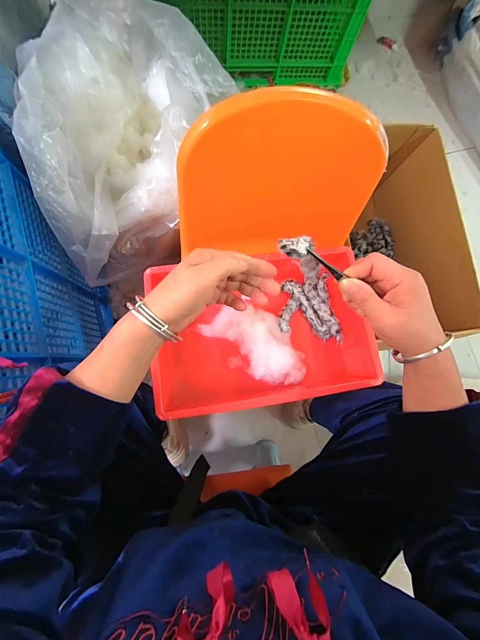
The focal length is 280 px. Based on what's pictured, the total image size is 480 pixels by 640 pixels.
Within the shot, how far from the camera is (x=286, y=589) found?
0.750 feet

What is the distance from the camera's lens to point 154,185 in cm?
53.7

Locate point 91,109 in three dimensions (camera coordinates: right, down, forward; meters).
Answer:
(-0.308, -0.435, 0.571)

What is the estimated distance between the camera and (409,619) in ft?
0.772

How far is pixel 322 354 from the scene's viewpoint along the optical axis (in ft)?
1.748

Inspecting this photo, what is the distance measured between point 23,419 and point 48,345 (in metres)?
0.271

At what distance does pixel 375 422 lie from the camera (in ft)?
1.385

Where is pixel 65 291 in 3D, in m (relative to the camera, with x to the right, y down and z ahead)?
(-0.378, -0.062, 0.597)

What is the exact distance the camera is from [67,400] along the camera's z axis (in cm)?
25.1

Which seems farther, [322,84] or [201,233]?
[322,84]

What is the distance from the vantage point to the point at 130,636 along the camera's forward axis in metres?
0.196

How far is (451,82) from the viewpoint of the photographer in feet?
3.180

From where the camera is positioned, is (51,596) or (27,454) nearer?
(51,596)

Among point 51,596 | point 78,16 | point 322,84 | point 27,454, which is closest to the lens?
point 51,596

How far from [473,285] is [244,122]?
62.9 cm

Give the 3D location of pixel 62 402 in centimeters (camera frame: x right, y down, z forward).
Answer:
(-16.2, 7.5, 25.1)

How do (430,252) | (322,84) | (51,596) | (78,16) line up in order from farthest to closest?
(322,84), (430,252), (78,16), (51,596)

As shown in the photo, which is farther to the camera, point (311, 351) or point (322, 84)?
point (322, 84)

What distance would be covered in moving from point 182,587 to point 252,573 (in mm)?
72

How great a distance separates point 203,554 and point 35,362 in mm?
371

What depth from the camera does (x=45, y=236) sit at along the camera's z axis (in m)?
0.577

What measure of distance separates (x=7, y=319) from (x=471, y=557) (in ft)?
2.050

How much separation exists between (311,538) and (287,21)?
1189 millimetres
